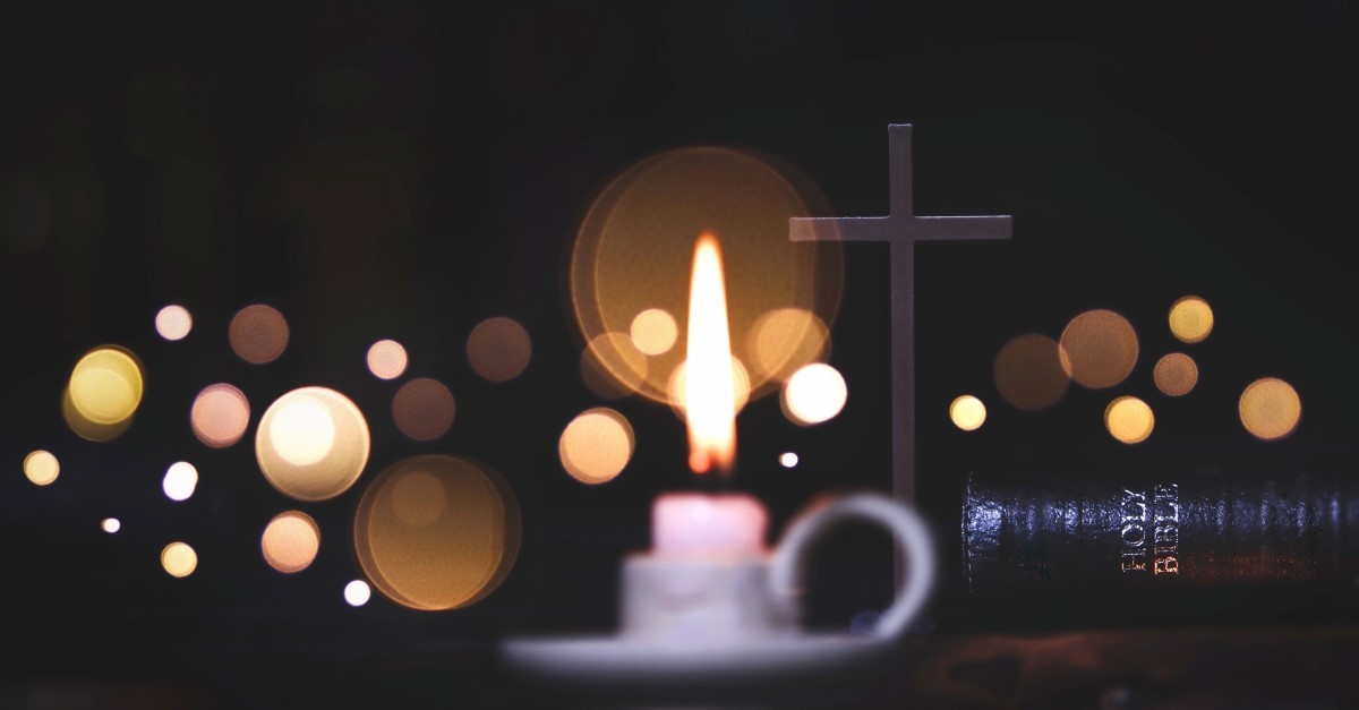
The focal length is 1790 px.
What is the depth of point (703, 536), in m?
0.379
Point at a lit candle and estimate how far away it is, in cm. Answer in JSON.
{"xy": [708, 433], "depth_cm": 38.1}
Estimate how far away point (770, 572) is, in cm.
37.4
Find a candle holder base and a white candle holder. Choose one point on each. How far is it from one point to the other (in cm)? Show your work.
Candle holder base: at (699, 661), depth ~ 33.7 cm
White candle holder: at (734, 616), depth ~ 37.0 cm
Gap across the image ~ 0.8 cm
Depth gap = 37.0 - 33.7 = 3.3 cm
Distance = sqrt(gap across the image**2 + depth gap**2) = sqrt(0.8**2 + 3.3**2) = 3.4 cm
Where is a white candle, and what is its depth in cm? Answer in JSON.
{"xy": [707, 525], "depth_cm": 37.8}
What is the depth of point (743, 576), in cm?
37.2
